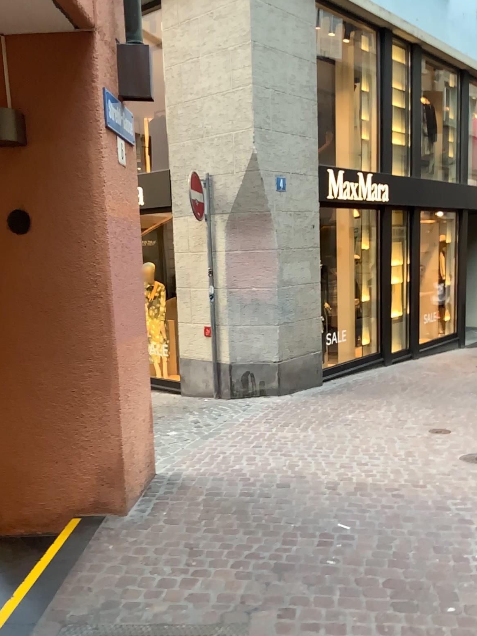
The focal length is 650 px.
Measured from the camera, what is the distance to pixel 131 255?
415cm

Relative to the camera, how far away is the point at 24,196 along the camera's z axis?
12.1 ft

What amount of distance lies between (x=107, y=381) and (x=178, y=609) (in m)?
1.52

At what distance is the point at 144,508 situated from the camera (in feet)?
13.1

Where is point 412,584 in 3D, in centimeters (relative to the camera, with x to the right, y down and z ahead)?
(79, 121, 292)

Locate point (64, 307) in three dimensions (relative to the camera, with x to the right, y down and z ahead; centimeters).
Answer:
(-99, -6, 373)

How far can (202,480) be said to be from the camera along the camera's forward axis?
180 inches

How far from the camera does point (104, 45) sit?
12.6ft

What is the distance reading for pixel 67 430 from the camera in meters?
3.81

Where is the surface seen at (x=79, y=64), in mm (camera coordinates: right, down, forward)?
(-860, -1372, 3593)

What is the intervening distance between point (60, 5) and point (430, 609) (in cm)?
317

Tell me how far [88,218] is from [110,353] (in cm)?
80

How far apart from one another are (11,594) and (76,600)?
0.27 meters

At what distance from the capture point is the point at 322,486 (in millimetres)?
4377

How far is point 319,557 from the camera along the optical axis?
324 cm

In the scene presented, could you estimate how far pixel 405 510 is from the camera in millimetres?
3876

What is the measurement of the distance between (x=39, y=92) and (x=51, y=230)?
2.45 feet
